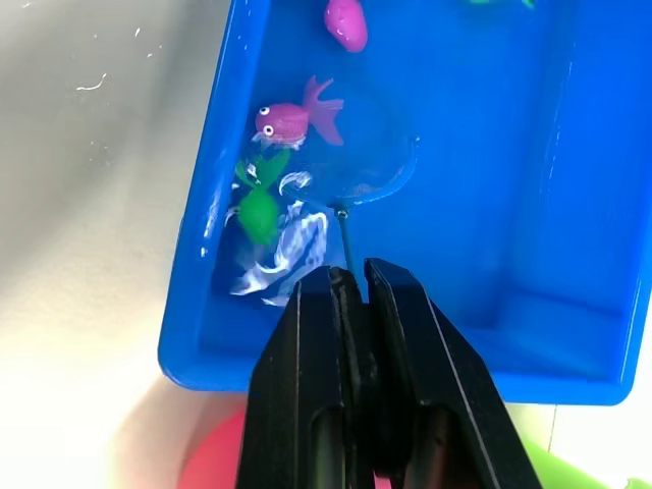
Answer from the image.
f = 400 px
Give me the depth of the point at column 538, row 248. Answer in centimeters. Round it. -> Somewhere near 22 cm.
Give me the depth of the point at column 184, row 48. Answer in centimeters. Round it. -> Somewhere near 18 cm.
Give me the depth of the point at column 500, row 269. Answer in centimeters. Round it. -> Somewhere near 23 cm.
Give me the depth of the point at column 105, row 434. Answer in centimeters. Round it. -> Somewhere near 18 cm.
